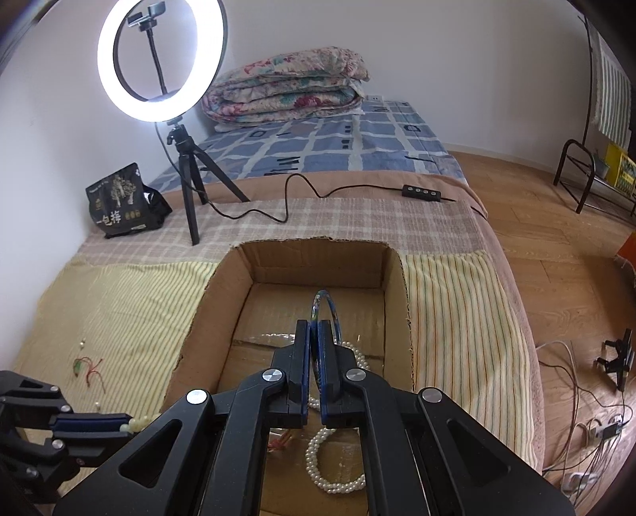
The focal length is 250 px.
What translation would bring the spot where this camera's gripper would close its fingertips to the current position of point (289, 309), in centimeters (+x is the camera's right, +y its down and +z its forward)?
(-2.6, 1.2, 12.6)

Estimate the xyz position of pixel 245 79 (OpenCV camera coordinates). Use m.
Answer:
(-0.284, -0.778, 0.790)

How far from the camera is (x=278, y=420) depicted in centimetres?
6.6

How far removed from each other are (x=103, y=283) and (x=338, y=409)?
1.642ft

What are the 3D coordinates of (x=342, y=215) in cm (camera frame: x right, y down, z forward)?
(4.6, -7.4, 36.8)

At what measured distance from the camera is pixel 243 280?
0.27 meters

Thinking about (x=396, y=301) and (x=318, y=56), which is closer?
(x=396, y=301)

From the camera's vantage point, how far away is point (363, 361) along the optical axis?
0.20 metres

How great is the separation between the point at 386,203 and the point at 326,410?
0.36 m

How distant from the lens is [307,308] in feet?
0.83

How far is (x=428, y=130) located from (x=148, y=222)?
35.52 inches

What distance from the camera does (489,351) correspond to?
0.18 m

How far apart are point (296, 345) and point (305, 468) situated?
13.8 centimetres

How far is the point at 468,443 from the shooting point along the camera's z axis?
0.04 m

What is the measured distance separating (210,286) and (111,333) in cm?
23.1

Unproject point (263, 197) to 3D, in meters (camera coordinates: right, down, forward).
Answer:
(-0.093, -0.126, 0.445)

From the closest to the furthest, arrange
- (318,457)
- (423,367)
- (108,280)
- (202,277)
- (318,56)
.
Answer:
(318,457)
(423,367)
(202,277)
(108,280)
(318,56)

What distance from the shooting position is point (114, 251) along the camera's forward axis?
41.6 centimetres

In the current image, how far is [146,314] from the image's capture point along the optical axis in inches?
11.18

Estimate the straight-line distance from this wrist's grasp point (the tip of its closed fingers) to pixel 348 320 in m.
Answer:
0.11

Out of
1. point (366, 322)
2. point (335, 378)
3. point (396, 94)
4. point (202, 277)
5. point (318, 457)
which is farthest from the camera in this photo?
point (396, 94)

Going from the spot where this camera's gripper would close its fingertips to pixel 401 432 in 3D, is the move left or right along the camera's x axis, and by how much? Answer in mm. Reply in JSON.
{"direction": "right", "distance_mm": 22}

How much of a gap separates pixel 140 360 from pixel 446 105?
5.596 feet

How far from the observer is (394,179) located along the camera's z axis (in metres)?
0.43

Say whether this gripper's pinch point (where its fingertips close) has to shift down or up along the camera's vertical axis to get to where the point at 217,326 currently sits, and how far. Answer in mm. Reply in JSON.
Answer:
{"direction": "down", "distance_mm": 24}

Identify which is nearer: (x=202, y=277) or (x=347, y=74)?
(x=202, y=277)

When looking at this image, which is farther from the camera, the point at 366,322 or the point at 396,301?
the point at 366,322
